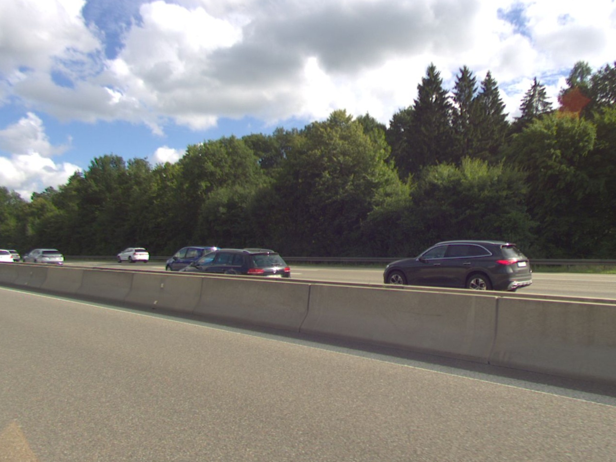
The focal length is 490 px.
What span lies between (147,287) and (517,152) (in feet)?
144

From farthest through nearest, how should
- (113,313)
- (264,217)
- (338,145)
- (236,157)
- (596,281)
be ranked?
(236,157)
(264,217)
(338,145)
(596,281)
(113,313)

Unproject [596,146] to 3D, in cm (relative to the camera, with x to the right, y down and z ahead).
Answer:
(2715, -779, 4346)

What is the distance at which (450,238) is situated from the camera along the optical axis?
127 feet

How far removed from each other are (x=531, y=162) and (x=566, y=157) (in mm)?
3182

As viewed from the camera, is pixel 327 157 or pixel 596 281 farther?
pixel 327 157

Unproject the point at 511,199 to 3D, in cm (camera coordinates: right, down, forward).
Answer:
(1533, -234, 3541)

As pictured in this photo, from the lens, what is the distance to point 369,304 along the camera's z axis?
24.5ft

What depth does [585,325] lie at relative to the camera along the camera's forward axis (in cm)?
510

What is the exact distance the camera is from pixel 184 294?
11489 millimetres

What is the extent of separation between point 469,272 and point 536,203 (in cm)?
3506

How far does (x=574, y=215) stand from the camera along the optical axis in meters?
43.3

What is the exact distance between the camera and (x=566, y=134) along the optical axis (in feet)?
142

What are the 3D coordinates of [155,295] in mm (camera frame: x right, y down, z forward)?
(-3706, 1549, 12419)

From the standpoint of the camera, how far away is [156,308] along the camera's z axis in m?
12.0

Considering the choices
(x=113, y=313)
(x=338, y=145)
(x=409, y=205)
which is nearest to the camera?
(x=113, y=313)

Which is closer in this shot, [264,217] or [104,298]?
[104,298]

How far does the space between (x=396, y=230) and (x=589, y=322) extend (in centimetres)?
3996

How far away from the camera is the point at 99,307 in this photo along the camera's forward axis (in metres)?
13.1

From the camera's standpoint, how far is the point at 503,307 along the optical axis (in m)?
5.86

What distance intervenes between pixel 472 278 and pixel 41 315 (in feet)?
35.2

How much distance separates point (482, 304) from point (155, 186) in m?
74.5
